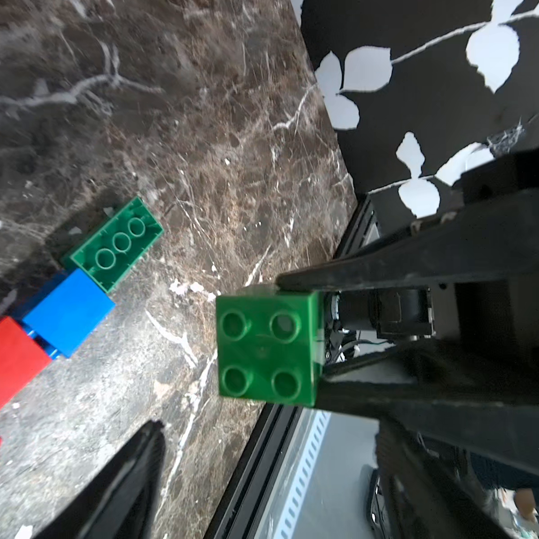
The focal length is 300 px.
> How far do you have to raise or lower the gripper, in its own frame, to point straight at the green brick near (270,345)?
up: 2.5 cm
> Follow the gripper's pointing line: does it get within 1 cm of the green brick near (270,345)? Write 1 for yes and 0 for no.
0
